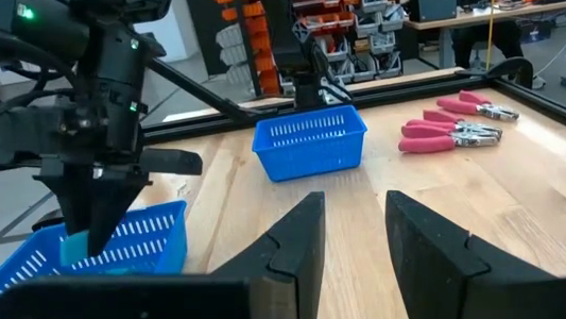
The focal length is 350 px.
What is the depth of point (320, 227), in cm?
8.4
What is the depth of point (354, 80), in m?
2.244
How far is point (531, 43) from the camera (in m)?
3.658
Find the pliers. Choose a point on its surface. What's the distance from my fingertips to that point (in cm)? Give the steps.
Where the fingertips would meet: pixel (354, 204), depth ≈ 10.9 cm
Pliers: pixel (472, 104), depth ≈ 57.9 cm
Forward = object depth - fingertip depth = 57.9 - 10.9 = 47.0 cm
Right of the fingertips ≈ 24.4 cm
Down from the fingertips ≈ -8.7 cm
Total distance = √(forward² + right² + down²) = √(47.0² + 24.4² + (-8.7)²) = 53.7 cm
